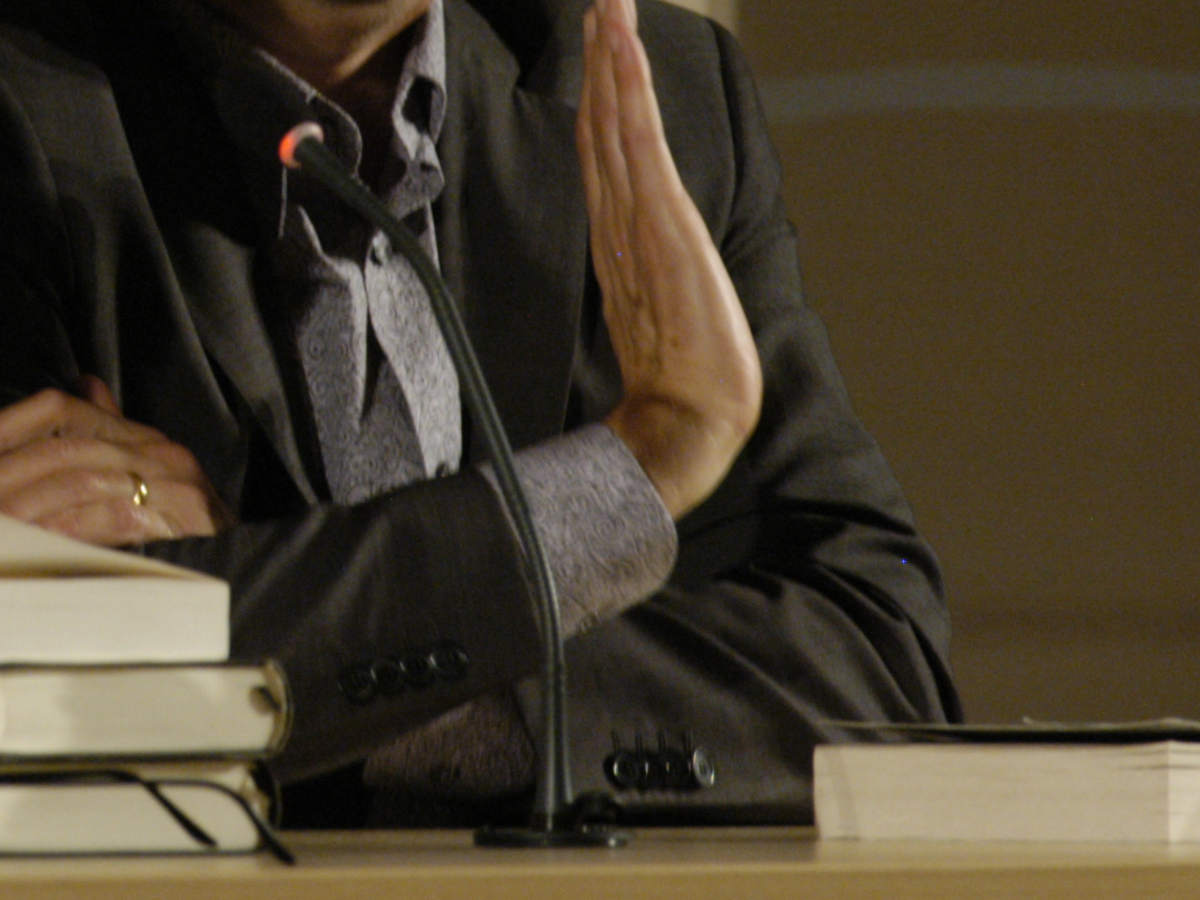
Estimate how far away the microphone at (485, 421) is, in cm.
997.0
